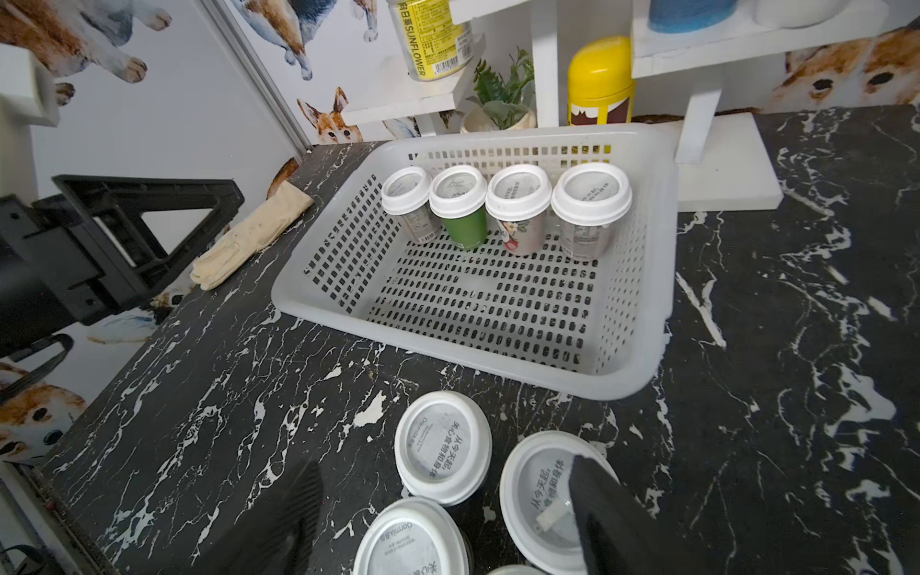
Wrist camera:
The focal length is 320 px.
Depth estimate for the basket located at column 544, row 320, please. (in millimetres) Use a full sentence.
In camera coordinates, the basket located at column 544, row 320 has a depth of 341 millimeters.
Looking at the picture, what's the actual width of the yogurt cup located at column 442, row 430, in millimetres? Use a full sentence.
The real-world width of the yogurt cup located at column 442, row 430 is close to 69 millimeters.
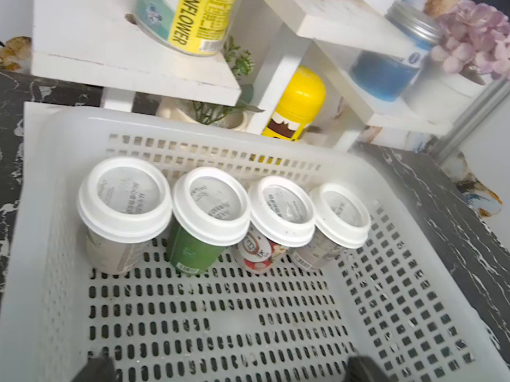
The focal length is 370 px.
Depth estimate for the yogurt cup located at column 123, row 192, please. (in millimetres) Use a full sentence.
In camera coordinates, the yogurt cup located at column 123, row 192 has a depth of 288 millimeters.
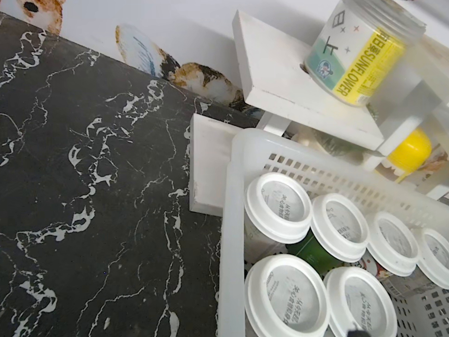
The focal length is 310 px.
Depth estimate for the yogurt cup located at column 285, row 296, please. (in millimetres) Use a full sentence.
In camera coordinates, the yogurt cup located at column 285, row 296 has a depth of 239 millimeters.
